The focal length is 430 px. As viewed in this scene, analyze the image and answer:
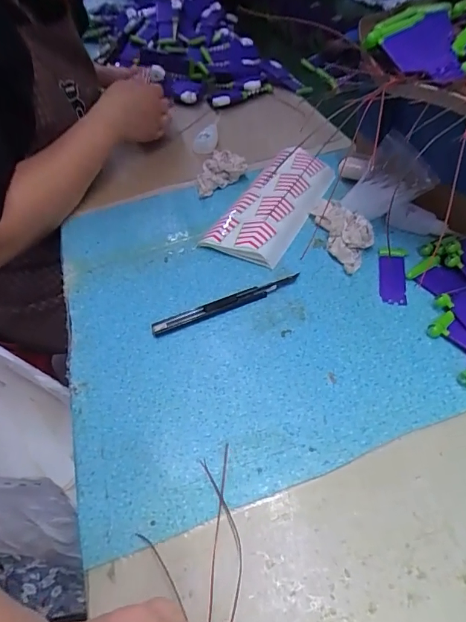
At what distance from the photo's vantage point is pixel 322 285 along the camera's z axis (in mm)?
462

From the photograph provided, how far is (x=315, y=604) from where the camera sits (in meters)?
0.28

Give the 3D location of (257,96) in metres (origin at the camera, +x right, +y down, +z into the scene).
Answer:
(0.042, -0.369, 0.748)

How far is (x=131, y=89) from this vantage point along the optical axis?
606mm

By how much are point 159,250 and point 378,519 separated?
1.177 feet

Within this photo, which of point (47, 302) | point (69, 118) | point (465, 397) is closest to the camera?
point (465, 397)

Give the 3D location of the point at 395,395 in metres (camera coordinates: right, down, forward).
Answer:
(0.137, 0.072, 0.367)

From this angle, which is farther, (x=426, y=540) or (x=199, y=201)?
(x=199, y=201)

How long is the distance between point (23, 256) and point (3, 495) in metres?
0.33

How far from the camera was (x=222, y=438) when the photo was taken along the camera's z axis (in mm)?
355

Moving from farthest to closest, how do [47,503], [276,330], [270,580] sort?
[47,503] > [276,330] > [270,580]

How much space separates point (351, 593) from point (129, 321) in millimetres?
304

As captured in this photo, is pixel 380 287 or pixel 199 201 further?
pixel 199 201

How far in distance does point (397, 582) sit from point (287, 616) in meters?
0.07

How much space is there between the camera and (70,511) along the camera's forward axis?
49.2cm

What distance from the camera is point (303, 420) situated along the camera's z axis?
14.11 inches

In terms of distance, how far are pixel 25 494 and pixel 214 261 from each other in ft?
1.09

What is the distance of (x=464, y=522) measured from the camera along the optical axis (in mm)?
299

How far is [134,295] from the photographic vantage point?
1.560ft

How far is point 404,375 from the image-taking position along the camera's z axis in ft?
1.24

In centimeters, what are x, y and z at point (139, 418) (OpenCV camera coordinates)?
(-8.1, 9.2, 37.5)

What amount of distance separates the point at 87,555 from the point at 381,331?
0.31 metres

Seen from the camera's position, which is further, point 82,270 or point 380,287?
point 82,270
